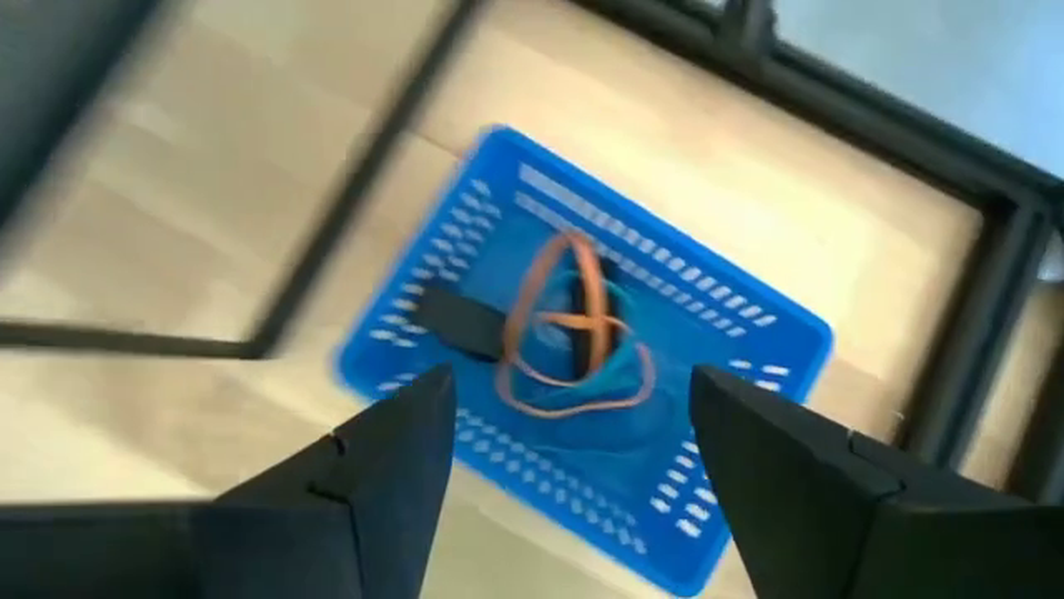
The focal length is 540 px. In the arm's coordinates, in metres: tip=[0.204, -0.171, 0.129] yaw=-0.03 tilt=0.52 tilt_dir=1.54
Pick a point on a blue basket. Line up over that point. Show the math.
Blue basket: pixel (582, 416)
Going straight down, the gripper lands at: (553, 387)
Gap right in the image ≈ 0.013 m
Gap up in the image ≈ -0.013 m
Image right, in the arm's axes = (cos(yaw), sin(yaw)) = (cos(-0.03), sin(-0.03)) = (1.000, -0.030)
Image up, in the arm's axes = (-sin(yaw), cos(yaw)) = (0.030, 1.000)
Move = gap right × image right + gap up × image up = 0.013 × (1.000, -0.030) + (-0.013) × (0.030, 1.000) = (0.013, -0.013) m
New position = tip + move = (0.204, -0.171) + (0.013, -0.013) = (0.217, -0.184) m
Length of the move = √(0.013² + (-0.013)²) = 0.018 m
Already lined up (within 0.02 m)? 0.018 < 0.02, so yes
